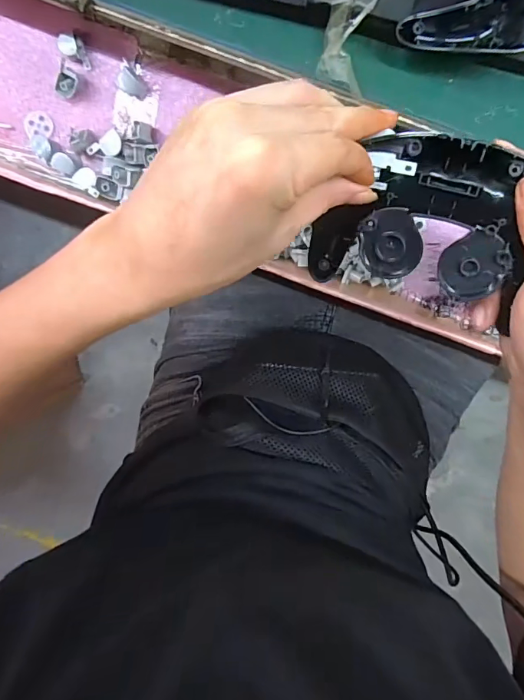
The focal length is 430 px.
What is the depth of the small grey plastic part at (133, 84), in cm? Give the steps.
Edges: (118, 74), (148, 92)
True size ≈ 3.4 cm
Size in pixels = √((148 - 118)² + (92 - 74)²) = 35 px
Distance = focal length × true size / size in pixels = 430 × 3.4 / 35 = 41.8 cm
